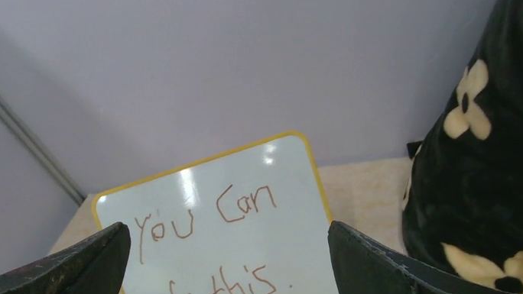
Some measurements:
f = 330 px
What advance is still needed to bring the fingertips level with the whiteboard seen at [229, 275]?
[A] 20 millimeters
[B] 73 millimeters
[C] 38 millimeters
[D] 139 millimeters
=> [D]
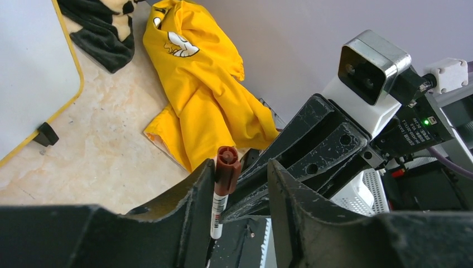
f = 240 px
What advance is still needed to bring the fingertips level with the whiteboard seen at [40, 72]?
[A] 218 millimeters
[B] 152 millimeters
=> [B]
